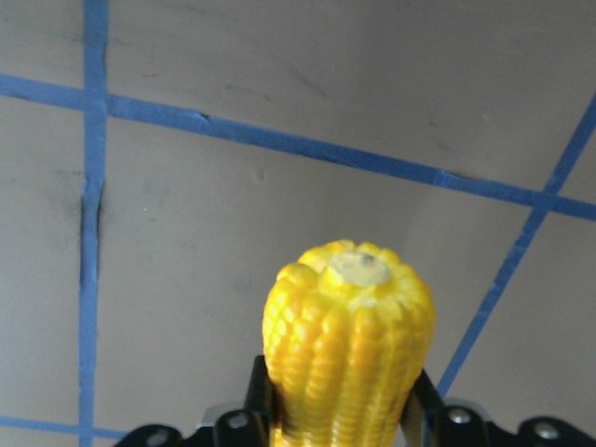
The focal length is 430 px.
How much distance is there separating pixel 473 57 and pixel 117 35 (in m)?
0.163

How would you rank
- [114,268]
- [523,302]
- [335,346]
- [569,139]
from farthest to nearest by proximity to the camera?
1. [523,302]
2. [114,268]
3. [569,139]
4. [335,346]

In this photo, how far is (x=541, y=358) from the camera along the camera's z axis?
29.7 centimetres

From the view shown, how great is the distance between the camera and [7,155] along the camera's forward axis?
21.2 centimetres

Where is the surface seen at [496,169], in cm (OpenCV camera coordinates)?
(10.4, -2.9, 23.0)

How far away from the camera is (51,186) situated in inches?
8.68

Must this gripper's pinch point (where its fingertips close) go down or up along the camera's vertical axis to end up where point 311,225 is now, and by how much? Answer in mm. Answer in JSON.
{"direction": "up", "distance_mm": 57}

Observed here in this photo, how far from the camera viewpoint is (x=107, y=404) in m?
0.294

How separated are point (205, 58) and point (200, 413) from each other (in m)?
0.237

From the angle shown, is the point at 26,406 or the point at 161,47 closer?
the point at 161,47

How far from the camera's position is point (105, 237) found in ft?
0.774

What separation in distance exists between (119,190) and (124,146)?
0.080 ft

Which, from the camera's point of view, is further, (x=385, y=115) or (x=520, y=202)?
(x=520, y=202)

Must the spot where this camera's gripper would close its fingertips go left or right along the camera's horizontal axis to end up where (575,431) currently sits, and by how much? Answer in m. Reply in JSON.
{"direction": "right", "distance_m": 0.054}

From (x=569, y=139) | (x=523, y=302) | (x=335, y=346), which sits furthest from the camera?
(x=523, y=302)

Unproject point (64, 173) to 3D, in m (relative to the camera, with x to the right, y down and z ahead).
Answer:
(-0.120, -0.025, 0.218)

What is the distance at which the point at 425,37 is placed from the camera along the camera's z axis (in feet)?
0.647

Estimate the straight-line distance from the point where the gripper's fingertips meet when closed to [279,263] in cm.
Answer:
9.9

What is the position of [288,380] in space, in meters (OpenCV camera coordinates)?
(-0.004, 0.044, 0.121)

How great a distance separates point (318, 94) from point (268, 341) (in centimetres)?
12.7

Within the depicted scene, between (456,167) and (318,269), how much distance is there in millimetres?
137

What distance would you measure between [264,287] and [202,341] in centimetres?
5.8

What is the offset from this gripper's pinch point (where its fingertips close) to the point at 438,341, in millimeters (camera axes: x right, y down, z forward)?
(78, 20, 123)

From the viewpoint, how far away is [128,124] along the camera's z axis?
8.18 inches

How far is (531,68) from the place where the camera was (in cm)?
20.6

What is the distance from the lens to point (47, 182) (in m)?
0.219
